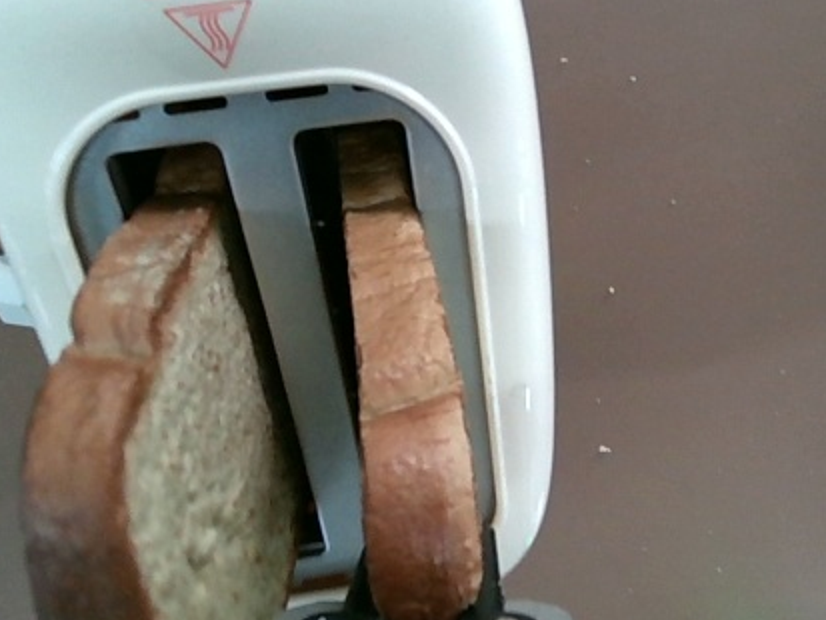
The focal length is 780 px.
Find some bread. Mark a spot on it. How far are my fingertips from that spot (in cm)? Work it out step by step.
Where the fingertips would meet: at (432, 569), depth: about 16.4 cm
Bread: at (423, 529), depth: about 12.5 cm
Forward = object depth - fingertip depth = 12.5 - 16.4 = -3.9 cm
Right of the fingertips: about 0.1 cm
Down from the fingertips: about -2.2 cm
Distance = sqrt(forward^2 + right^2 + down^2) = sqrt((-3.9)^2 + 0.1^2 + (-2.2)^2) = 4.5 cm
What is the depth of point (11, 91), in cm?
15.8
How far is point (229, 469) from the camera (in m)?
0.176
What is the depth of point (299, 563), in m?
0.231
